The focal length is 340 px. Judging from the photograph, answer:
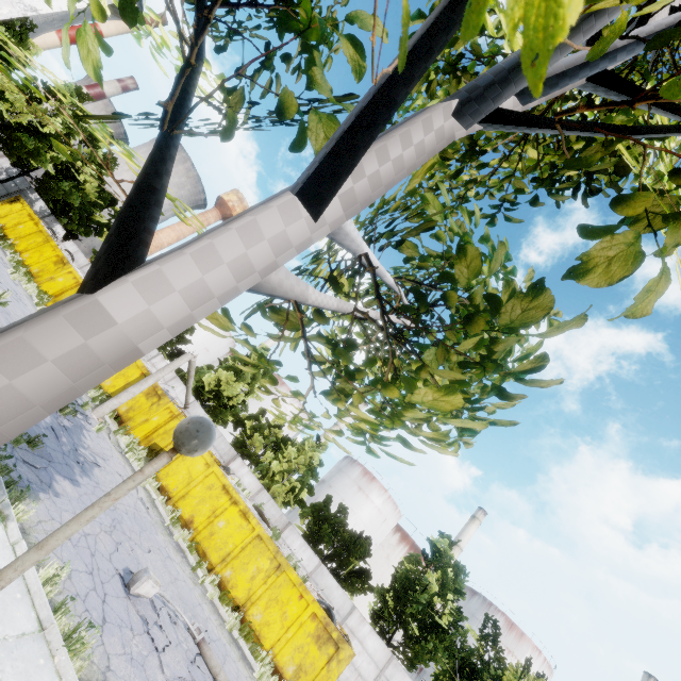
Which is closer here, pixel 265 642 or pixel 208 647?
pixel 208 647

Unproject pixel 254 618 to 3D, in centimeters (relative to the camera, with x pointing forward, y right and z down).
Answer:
(1331, -335, 1088)

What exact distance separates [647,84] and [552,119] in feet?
12.6

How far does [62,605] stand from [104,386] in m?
16.0

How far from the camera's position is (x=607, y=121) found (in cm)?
301

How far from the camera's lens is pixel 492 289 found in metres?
3.09

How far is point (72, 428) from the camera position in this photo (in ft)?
37.8

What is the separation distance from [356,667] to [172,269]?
2437 centimetres

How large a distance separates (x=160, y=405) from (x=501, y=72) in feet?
66.4

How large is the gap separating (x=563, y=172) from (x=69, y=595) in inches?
378

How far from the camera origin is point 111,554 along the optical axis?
324 inches

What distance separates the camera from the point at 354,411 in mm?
2270

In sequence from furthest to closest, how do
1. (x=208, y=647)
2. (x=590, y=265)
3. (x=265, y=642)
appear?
(x=265, y=642), (x=208, y=647), (x=590, y=265)

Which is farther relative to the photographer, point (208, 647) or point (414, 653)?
point (414, 653)

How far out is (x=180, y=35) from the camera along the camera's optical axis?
121 cm

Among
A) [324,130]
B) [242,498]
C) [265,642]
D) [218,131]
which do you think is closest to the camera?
[324,130]

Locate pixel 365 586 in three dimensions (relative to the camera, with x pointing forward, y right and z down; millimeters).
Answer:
(25734, 1890, 18617)

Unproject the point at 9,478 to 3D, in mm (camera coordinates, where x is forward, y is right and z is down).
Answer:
(6422, -6251, 2599)

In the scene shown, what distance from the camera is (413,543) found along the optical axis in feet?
262

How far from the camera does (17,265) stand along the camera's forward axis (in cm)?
2103

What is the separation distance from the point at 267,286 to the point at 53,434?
12.2 metres

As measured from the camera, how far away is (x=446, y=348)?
1.95m

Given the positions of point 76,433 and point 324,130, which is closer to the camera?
point 324,130
